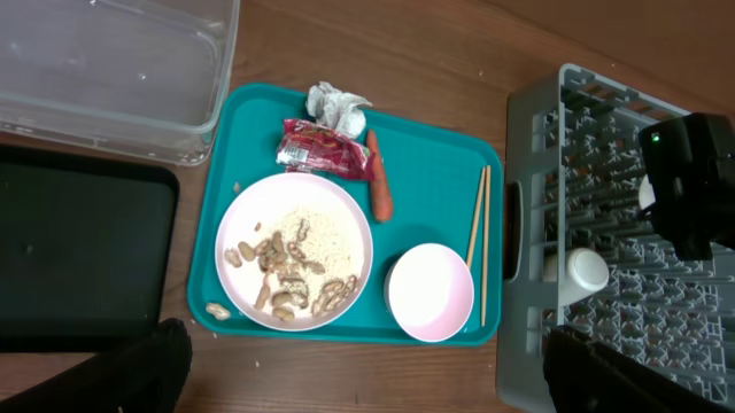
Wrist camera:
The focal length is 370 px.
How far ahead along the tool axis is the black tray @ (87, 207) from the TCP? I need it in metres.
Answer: approx. 0.281 metres
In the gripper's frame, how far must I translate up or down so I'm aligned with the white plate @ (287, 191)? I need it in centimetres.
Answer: 11.0 centimetres down
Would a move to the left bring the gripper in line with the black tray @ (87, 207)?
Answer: yes
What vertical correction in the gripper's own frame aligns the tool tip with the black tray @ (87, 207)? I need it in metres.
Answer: 0.100 metres down
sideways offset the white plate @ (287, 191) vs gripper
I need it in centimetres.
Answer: 10.0 centimetres to the left
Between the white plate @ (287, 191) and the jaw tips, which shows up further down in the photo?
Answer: the jaw tips
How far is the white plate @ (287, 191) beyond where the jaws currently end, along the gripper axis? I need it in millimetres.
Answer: approx. 347 millimetres
